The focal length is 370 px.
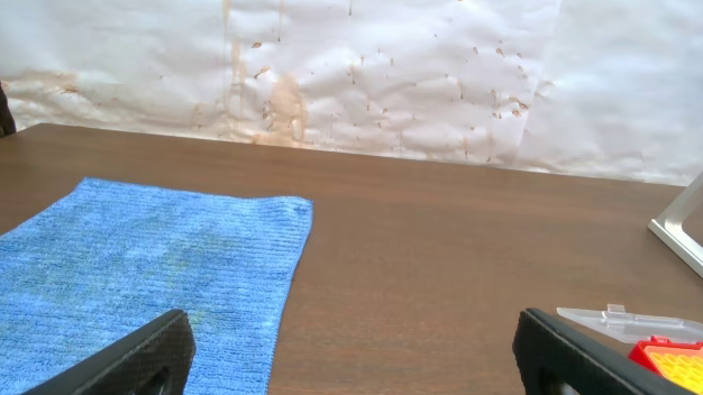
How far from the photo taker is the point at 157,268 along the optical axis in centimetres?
34.1

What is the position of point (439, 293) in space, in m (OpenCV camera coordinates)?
(0.085, 0.093, 0.353)

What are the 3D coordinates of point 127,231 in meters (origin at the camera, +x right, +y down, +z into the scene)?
(-0.239, 0.037, 0.382)

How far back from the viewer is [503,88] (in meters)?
0.57

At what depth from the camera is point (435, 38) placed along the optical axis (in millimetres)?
544

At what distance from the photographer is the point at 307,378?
263mm

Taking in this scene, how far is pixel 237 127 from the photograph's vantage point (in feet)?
2.01

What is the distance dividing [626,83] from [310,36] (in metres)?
0.49

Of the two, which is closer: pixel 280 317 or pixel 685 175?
pixel 280 317

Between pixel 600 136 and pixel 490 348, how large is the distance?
0.48 metres

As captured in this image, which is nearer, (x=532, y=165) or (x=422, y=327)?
(x=422, y=327)

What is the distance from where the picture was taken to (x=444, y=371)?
0.919 ft

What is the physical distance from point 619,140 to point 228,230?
0.63 metres

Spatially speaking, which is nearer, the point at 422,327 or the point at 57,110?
the point at 422,327

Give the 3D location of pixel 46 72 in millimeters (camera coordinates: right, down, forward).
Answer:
(-498, -204, 581)

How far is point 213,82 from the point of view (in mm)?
581

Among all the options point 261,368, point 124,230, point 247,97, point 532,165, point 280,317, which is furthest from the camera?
point 532,165

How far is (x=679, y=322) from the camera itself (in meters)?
0.34

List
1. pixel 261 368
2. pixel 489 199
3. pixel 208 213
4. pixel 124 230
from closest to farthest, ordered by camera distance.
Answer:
pixel 261 368, pixel 124 230, pixel 208 213, pixel 489 199

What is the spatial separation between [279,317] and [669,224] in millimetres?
510

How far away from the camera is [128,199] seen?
0.43 meters

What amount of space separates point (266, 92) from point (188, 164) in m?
0.17

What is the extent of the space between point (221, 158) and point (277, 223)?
200 mm
